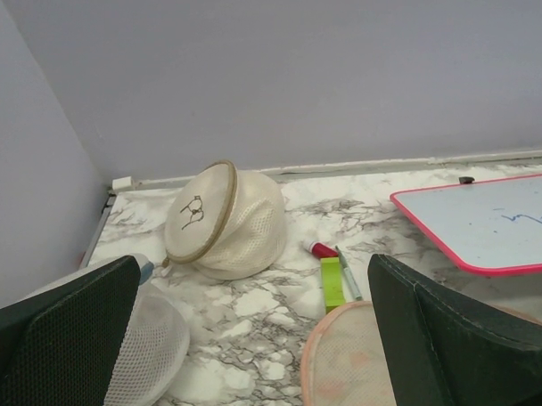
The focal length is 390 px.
I'm about to grab the cream dome-shaped bag. How wide is it? I need it in cm. A rough figure will do. Number only.
Answer: 18
What's the length of the vector from the green highlighter seen at column 332, row 281 to the cream dome-shaped bag seen at column 229, row 219? I need it in cm. A rough figure will do. Number only.
Answer: 16
How far from the camera would you say the red-capped marker is? I need it in cm. A rough figure will do. Number only.
Answer: 54
